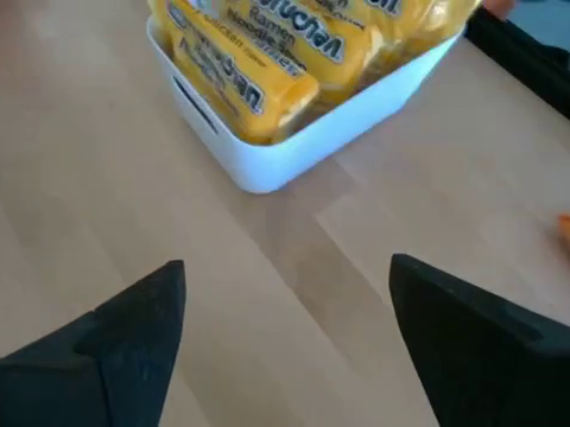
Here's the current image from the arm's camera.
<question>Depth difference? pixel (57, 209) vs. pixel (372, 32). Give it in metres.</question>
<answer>0.044 m</answer>
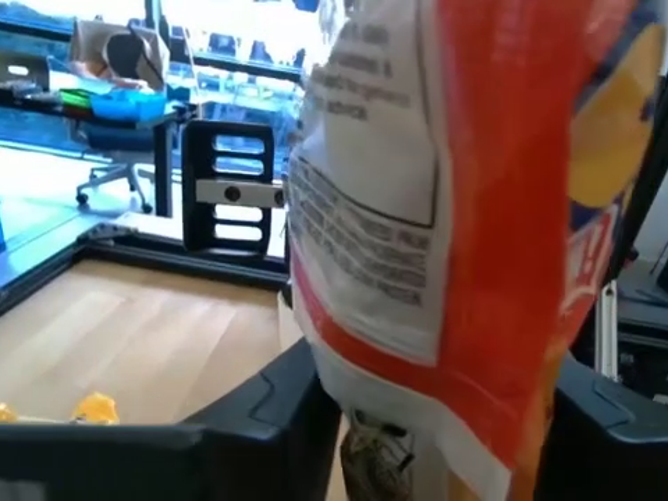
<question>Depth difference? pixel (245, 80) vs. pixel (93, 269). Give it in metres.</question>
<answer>2.355 m</answer>
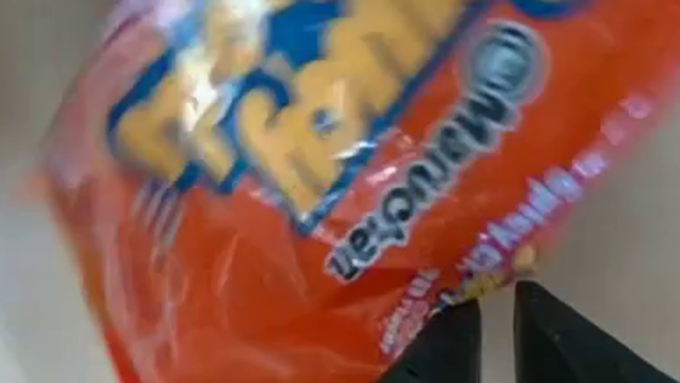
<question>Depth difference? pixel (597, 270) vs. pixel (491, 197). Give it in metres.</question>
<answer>0.026 m</answer>
